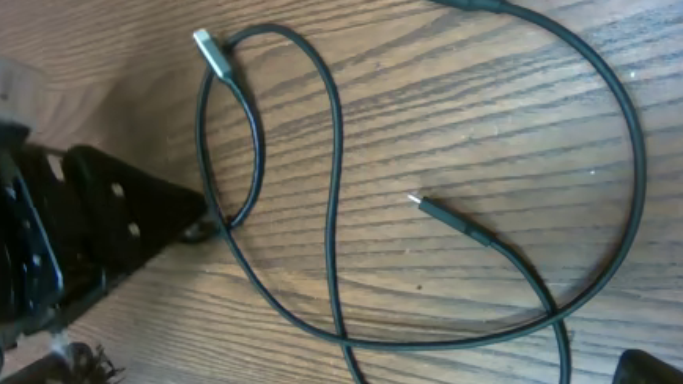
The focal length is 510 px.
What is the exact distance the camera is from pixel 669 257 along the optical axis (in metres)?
0.19

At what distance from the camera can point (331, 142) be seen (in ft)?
0.85

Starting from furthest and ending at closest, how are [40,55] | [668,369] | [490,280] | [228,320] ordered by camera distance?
[40,55] → [228,320] → [490,280] → [668,369]

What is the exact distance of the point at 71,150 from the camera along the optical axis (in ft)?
0.80

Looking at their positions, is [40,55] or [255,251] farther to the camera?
[40,55]

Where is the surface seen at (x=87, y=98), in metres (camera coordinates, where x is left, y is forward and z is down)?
(0.177, 0.362, -0.065)

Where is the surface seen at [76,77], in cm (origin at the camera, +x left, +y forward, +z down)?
(18.7, 36.7, -8.1)

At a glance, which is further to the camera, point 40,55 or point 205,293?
point 40,55

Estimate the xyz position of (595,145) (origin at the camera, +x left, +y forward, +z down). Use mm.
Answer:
(-100, 195, -18)

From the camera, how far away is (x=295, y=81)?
26.8 cm

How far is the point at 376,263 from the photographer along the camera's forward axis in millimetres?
254

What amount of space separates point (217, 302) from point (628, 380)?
0.26 m

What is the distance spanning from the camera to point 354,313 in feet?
0.86

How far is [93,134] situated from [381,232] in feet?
0.76

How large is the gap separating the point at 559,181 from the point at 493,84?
49 millimetres

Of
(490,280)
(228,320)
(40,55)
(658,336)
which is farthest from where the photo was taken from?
(40,55)

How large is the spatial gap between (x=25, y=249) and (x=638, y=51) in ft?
0.85

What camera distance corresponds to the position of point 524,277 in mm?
216

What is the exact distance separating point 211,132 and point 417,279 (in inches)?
5.86

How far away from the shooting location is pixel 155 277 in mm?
345

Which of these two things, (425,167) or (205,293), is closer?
(425,167)

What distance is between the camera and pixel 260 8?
275mm
